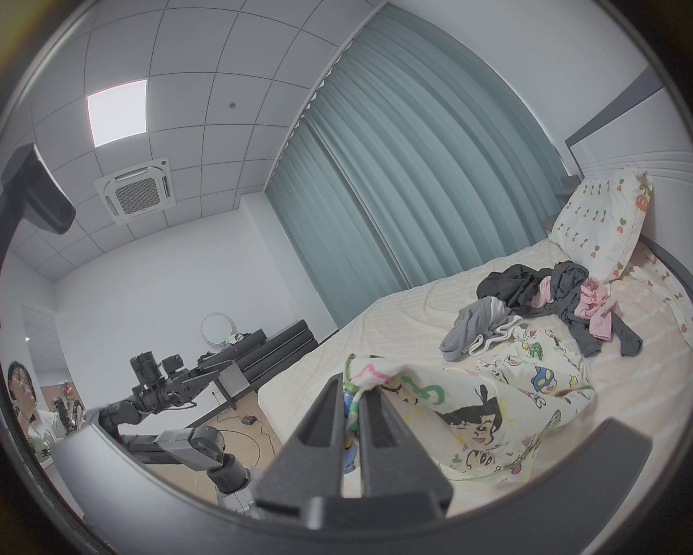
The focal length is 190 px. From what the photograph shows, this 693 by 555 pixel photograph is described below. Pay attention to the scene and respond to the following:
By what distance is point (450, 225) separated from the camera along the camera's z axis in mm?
1441

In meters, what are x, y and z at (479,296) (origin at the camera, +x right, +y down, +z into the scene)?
(0.551, 0.077, 0.664)

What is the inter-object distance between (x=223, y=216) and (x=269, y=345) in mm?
2465

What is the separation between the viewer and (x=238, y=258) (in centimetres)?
294.6

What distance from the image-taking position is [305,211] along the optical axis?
261.1 cm

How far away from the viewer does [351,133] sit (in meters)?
1.655

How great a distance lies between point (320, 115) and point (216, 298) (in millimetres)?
2937

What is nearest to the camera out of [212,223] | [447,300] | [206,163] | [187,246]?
[447,300]

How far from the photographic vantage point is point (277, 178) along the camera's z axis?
2792 millimetres

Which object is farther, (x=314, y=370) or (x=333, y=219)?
(x=333, y=219)

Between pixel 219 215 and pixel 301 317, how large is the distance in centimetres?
241.2

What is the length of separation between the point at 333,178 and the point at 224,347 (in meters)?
2.762

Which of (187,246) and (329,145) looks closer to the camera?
(329,145)

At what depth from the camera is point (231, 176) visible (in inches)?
92.27

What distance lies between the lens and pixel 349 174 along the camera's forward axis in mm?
1885

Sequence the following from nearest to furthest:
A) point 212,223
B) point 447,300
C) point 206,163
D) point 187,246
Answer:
point 447,300 → point 206,163 → point 187,246 → point 212,223

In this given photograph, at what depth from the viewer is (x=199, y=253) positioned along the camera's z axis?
2.580 meters

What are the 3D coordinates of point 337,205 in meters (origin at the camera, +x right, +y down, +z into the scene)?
(-0.098, -0.873, 2.167)

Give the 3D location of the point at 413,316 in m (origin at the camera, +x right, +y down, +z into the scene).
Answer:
(0.395, 0.227, 1.048)

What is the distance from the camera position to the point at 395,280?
79.76 inches

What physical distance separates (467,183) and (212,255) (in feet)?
11.609

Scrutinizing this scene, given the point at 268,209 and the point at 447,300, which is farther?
the point at 268,209

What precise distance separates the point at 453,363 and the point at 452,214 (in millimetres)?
1317
